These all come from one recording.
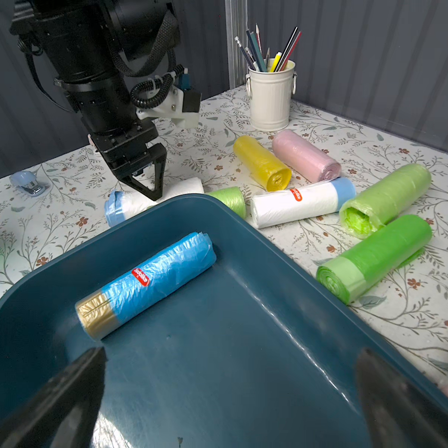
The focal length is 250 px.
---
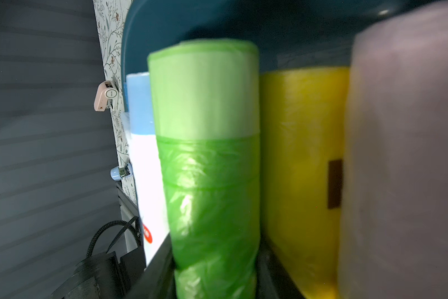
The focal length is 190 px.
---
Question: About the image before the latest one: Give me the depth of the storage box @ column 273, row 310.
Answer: ~27.6 cm.

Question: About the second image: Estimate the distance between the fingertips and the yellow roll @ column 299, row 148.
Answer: ~5.9 cm.

